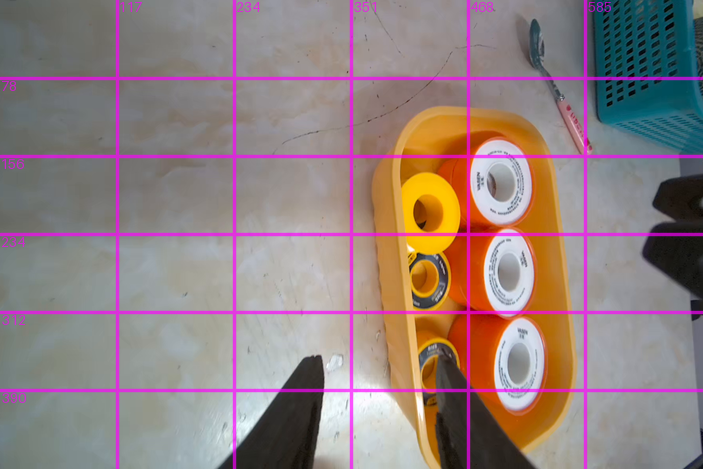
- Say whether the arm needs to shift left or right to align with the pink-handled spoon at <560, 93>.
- Right, as far as I can tell.
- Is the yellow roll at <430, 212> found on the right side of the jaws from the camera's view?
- yes
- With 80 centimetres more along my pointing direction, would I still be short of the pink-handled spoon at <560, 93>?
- no
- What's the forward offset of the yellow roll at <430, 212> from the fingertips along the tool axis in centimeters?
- Approximately 13.1 centimetres.
